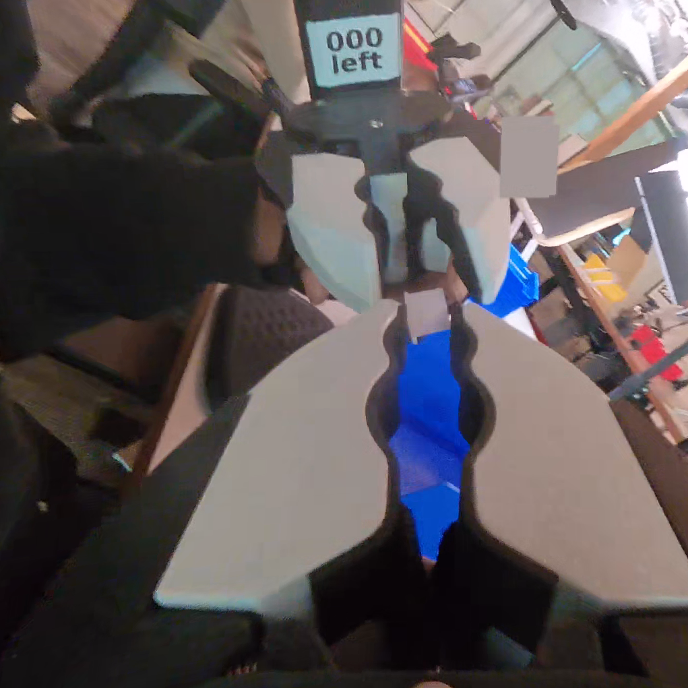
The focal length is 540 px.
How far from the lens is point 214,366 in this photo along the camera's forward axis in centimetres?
40.8

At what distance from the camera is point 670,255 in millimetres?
849

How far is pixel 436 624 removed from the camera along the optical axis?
0.248 m

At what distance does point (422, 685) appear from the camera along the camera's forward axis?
52 mm

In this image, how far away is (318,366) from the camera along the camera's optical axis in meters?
0.104

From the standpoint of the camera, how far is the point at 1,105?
0.321 m

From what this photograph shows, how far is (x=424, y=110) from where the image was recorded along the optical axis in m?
0.231

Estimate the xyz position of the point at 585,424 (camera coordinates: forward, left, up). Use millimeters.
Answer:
(84, -41, -13)

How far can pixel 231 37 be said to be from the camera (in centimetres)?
101.7

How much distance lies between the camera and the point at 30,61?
12.61 inches
